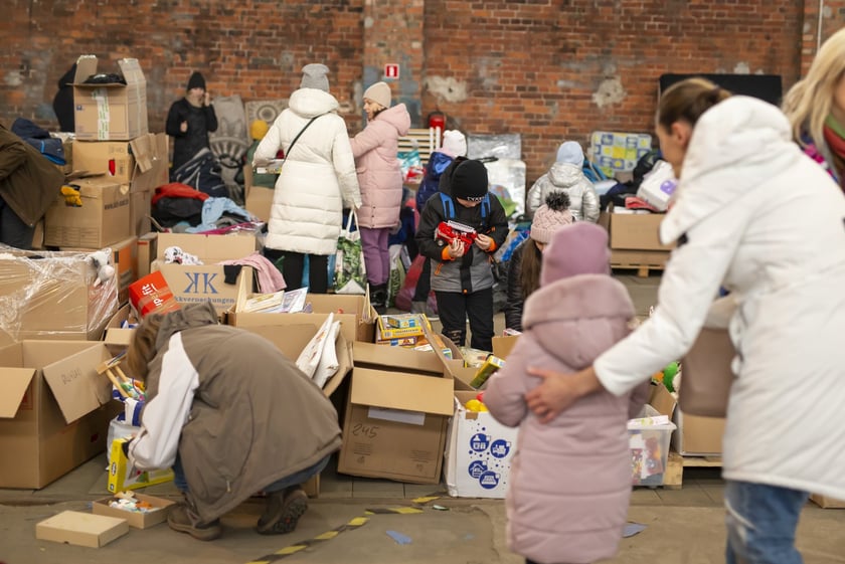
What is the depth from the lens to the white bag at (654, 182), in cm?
698.0
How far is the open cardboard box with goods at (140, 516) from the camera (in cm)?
414.5
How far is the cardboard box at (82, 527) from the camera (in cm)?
397.3
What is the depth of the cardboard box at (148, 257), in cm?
694.9
